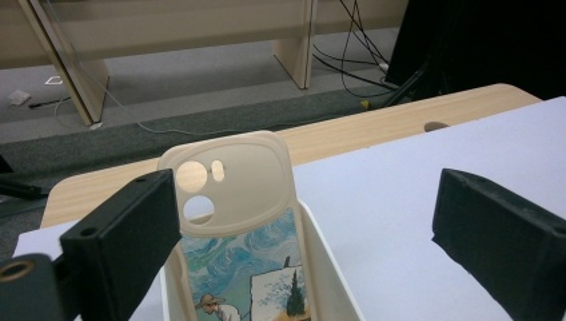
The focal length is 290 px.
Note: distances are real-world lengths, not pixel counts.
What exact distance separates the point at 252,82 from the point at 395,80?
865 mm

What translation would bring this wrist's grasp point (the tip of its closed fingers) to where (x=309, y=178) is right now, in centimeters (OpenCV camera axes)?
(2.3, 1.4, 24.0)

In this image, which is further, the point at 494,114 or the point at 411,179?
the point at 494,114

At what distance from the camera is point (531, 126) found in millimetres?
434

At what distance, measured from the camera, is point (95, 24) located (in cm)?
126.5

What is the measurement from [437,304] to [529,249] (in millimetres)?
225

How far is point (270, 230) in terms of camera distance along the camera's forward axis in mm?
188

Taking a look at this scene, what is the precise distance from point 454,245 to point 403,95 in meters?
1.484

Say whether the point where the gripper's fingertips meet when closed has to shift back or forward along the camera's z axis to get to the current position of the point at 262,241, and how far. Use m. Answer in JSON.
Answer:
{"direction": "forward", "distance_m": 0.074}

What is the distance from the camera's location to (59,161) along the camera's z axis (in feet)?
4.283

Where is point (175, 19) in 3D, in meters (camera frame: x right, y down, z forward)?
(-0.503, -0.663, 1.353)

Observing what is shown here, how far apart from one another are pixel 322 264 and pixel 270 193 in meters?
0.056

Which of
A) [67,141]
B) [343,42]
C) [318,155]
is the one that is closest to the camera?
[318,155]

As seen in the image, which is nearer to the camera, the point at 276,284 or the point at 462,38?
the point at 276,284

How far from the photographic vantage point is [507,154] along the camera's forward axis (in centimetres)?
39.3

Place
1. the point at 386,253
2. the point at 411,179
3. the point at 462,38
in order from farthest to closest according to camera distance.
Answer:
the point at 462,38, the point at 411,179, the point at 386,253

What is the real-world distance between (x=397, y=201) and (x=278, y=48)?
191.4 cm

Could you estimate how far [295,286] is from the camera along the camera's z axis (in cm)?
19.5

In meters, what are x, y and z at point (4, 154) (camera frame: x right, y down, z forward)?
(-1.289, -0.029, 1.334)

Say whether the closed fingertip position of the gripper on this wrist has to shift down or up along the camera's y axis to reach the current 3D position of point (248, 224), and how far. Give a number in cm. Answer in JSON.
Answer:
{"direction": "down", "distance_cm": 3.3}

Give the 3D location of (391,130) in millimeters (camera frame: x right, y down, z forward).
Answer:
(173, -48, 458)

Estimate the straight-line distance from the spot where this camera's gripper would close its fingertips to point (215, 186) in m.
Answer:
0.082

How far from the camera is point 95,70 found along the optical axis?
164.9cm

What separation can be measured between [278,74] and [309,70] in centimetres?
28.8

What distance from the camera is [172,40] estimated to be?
1417 millimetres

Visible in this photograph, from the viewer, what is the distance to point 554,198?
1.113ft

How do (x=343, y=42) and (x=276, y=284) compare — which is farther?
(x=343, y=42)
